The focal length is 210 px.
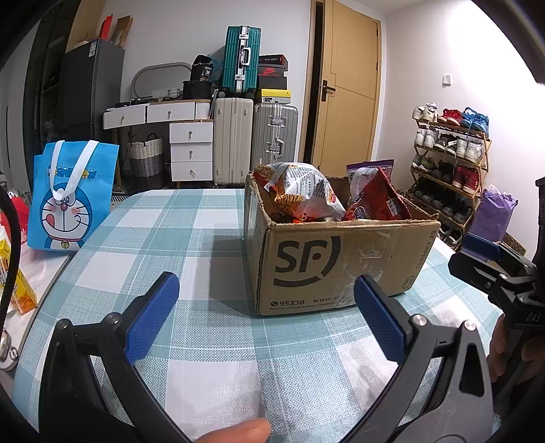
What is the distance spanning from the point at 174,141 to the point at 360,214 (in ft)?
5.438

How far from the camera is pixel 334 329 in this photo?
0.569 feet

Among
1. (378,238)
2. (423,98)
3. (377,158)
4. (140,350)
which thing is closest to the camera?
(140,350)

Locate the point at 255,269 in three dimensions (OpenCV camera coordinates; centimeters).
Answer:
(-1.0, 4.8, 17.8)

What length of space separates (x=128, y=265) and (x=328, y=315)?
0.807 ft

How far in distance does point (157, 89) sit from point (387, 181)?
228.6cm

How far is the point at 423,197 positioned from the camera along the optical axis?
1.416m

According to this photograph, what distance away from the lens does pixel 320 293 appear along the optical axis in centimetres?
17.1

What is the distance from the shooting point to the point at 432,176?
1309 mm

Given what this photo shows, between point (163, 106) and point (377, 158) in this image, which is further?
point (377, 158)

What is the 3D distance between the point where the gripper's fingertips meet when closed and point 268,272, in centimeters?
2.6

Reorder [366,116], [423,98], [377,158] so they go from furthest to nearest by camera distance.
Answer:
[377,158], [366,116], [423,98]

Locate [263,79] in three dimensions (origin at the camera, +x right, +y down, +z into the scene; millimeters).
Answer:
(-30, -1149, 1535)

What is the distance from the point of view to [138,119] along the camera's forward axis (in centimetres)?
134.5

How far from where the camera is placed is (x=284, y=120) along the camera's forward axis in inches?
61.10

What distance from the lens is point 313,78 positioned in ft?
6.289

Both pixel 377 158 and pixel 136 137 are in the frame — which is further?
pixel 377 158

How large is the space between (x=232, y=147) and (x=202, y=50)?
1.219m

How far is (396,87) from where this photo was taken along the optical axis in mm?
1909

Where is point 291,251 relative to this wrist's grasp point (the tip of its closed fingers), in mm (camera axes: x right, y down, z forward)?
(17, -8, 16)

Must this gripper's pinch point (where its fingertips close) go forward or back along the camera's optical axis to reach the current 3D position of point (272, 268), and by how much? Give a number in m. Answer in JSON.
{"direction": "forward", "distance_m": 0.022}

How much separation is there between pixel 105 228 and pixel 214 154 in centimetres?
142.1

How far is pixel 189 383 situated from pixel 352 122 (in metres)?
2.608

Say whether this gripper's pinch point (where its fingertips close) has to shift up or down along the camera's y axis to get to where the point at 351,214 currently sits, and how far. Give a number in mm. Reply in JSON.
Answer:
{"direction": "up", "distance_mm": 35}

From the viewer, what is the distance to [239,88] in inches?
56.99

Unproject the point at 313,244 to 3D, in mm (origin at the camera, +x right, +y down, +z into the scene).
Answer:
(33, 21, 146)

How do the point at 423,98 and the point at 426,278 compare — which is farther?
the point at 423,98
